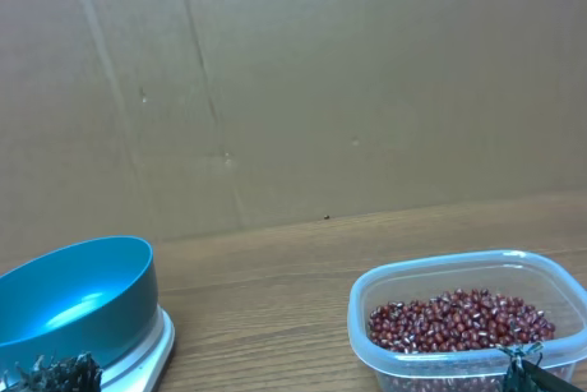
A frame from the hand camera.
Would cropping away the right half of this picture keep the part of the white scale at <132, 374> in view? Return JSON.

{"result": "yes"}

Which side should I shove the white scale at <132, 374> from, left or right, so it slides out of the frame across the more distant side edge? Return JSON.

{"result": "left"}

